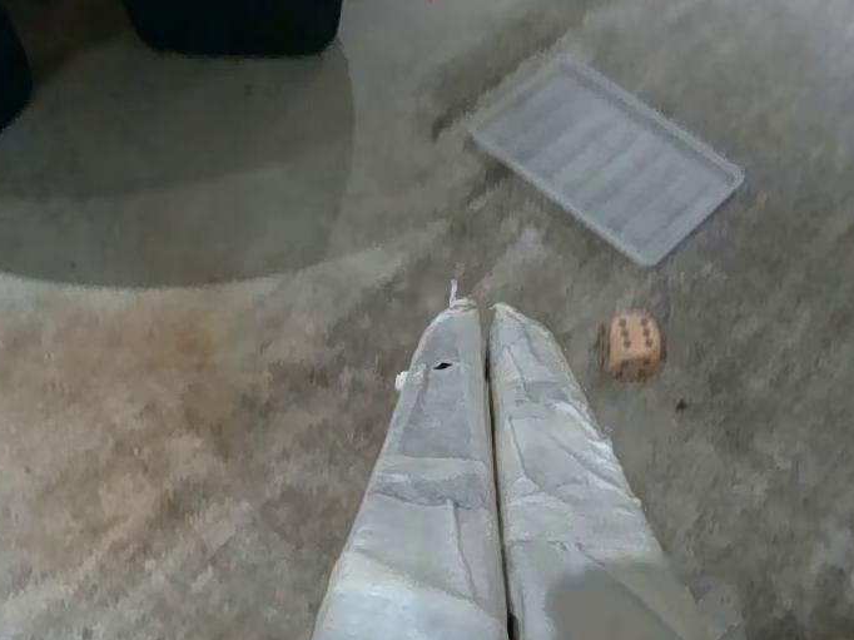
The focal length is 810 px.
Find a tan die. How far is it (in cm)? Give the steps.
Position in the image: (632, 346)
Edges: (632, 309), (632, 381)
Span in the image = 381 − 309 = 72 px
True span ≈ 7.0 cm
Depth = focal length × true span / span in the image = 810 × 7.0 / 72 = 78.8 cm
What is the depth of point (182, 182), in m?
0.92
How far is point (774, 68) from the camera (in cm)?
103.0
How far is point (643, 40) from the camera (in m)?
1.05
